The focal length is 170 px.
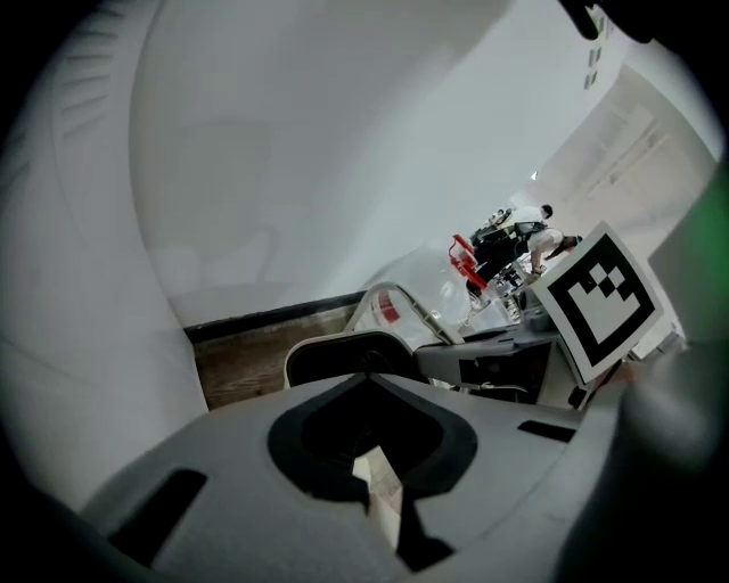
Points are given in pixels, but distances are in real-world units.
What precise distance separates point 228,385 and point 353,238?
0.549 m

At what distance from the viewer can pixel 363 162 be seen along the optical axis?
24.0 cm

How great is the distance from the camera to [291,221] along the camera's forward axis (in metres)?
0.272

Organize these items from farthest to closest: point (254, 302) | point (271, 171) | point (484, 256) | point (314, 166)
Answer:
point (484, 256)
point (254, 302)
point (314, 166)
point (271, 171)

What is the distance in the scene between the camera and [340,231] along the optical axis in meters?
0.364

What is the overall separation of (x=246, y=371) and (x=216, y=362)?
9.3 cm

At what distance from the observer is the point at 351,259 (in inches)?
19.09

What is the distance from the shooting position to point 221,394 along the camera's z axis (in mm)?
366

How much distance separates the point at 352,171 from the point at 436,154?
7.64 inches

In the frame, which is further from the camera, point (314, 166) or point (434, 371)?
point (314, 166)

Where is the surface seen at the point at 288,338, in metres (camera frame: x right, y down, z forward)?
(-0.263, 0.166, 0.566)

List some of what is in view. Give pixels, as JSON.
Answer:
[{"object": "bin", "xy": [342, 361]}]

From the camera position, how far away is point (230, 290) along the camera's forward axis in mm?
321

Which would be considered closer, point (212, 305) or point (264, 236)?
point (264, 236)

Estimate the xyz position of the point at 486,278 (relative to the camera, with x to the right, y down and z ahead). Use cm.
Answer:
(170.1, -18.1, 207.6)

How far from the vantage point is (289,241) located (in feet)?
1.019

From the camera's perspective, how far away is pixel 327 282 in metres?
0.534

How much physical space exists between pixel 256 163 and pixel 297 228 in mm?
139
